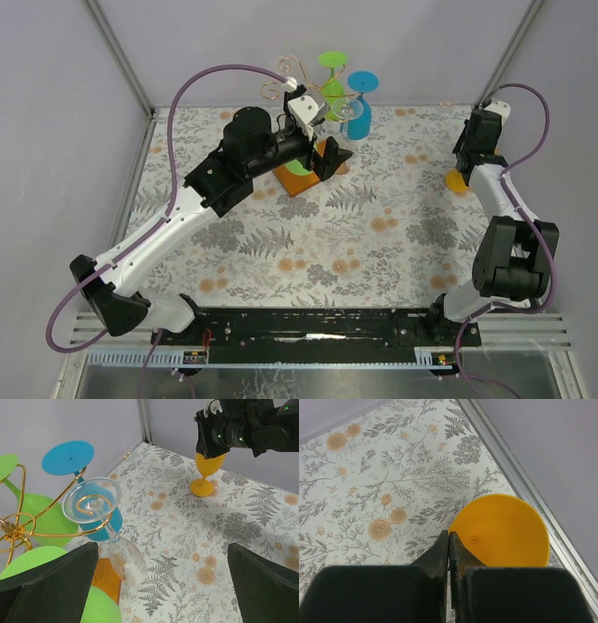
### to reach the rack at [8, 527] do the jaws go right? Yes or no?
No.

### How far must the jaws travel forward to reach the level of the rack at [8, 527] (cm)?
7.2

